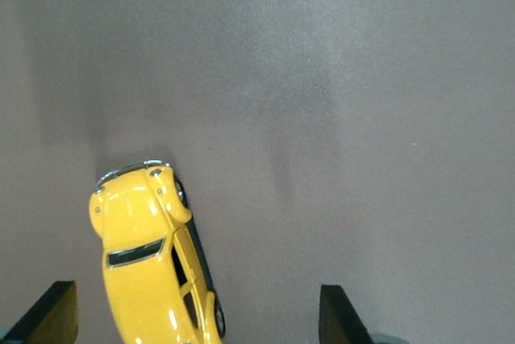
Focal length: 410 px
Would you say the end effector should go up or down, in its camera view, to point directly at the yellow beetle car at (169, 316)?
down
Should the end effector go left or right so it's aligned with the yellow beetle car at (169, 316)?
left
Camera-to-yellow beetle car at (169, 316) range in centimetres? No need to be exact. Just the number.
19
